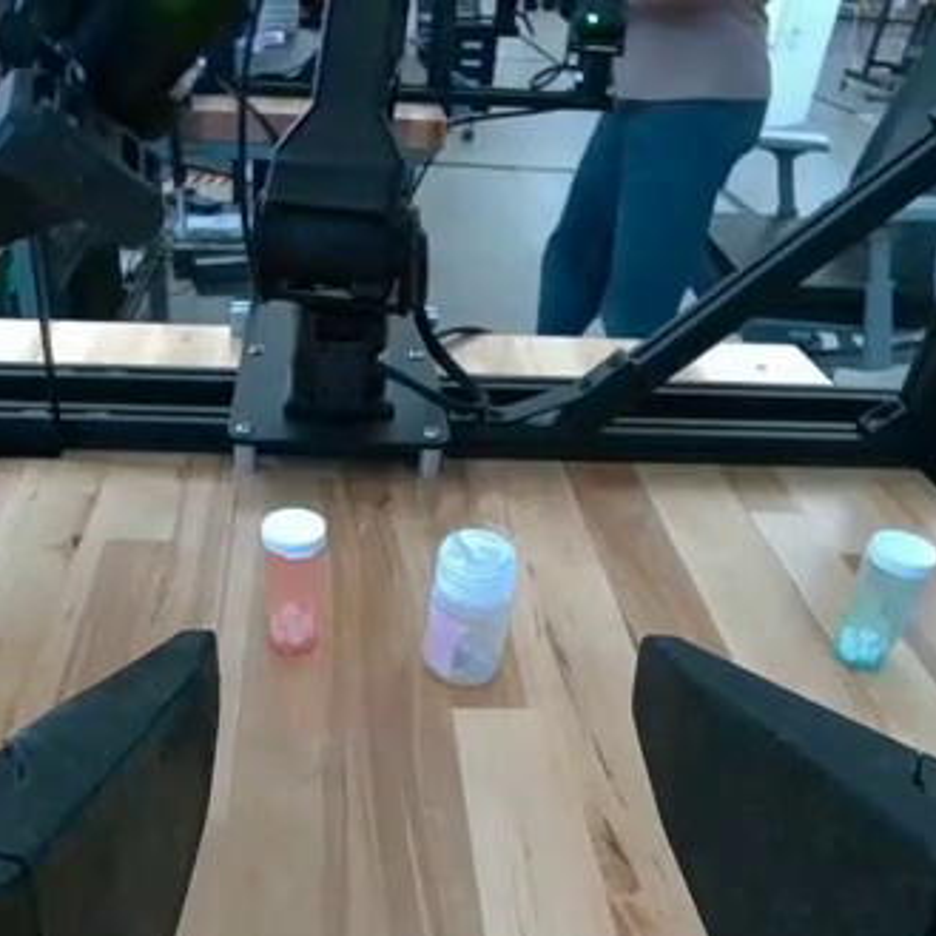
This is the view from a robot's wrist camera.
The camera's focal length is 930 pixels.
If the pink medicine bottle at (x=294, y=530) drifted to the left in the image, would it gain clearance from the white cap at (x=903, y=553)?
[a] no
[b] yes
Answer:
[b] yes
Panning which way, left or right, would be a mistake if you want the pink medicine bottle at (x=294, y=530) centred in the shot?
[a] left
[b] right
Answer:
[b] right
